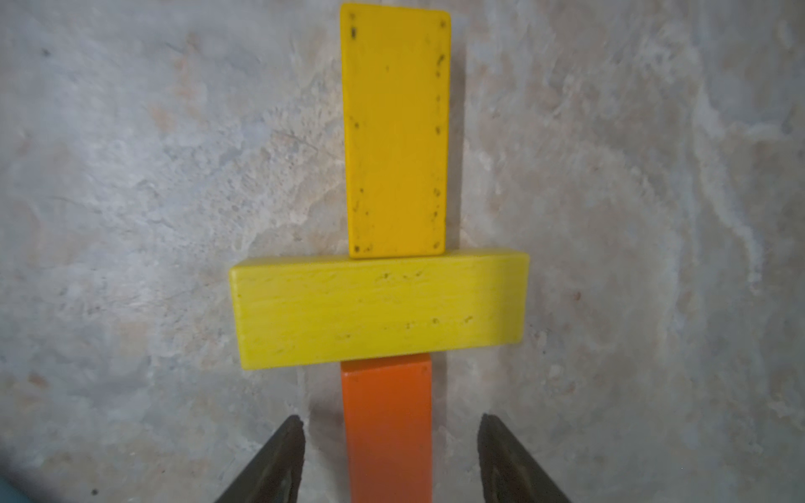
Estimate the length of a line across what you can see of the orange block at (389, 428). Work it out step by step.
Real size ≈ 2.9 cm
Edges: (345, 428), (431, 428)
Apparent size = 431 - 345 = 86 px
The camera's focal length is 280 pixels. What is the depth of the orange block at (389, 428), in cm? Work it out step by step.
Depth = focal length · real size / apparent size = 280 · 2.9 / 86 = 9.4 cm
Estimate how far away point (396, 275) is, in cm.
8.4
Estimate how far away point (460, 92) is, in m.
0.094
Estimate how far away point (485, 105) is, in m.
0.096
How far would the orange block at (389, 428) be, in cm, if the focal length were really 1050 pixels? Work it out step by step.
Depth = focal length · real size / apparent size = 1050 · 2.9 / 86 = 35.4 cm
